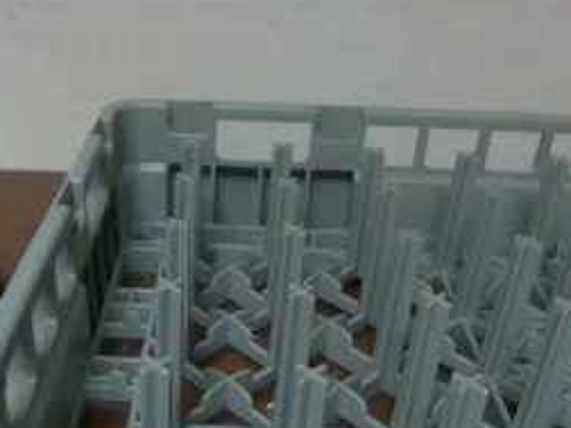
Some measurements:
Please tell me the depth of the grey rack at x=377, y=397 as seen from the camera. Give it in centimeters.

37.0cm

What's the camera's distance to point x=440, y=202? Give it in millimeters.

505mm

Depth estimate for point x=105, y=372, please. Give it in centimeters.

35.7cm

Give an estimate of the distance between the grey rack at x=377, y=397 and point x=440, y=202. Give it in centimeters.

17.6cm

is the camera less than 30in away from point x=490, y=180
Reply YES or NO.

YES

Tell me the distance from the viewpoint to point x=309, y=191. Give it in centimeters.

50.2cm

